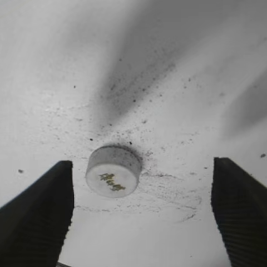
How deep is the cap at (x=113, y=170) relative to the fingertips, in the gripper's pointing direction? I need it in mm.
About 18 mm
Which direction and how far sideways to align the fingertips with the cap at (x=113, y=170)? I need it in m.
Left by 0.015 m
